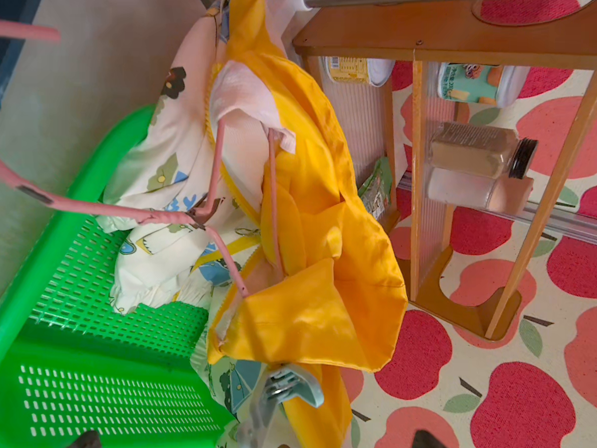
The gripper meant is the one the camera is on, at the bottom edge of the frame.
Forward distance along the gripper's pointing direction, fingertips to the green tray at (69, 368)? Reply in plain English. Counting only the direction the gripper points, the green tray is ahead of the jaw tips by 184 mm.
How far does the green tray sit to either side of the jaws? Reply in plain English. With respect to the gripper tips, the lateral displacement of the green tray is 182 mm to the left.
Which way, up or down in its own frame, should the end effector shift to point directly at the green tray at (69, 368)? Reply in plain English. For pointing at the green tray at (69, 368), the required vertical shift in gripper coordinates is down.
